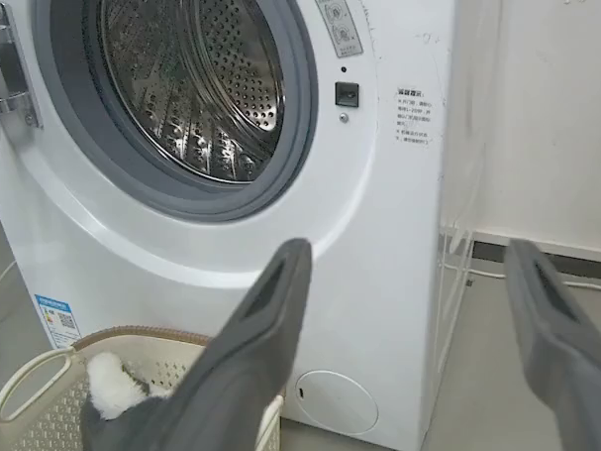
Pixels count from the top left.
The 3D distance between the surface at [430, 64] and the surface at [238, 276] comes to 0.34 m.
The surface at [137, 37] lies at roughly 0.66 m from the camera.
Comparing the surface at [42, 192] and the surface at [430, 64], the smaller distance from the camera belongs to the surface at [430, 64].
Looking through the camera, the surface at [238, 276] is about 0.60 m away.
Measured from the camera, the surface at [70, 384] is 0.66 m away.
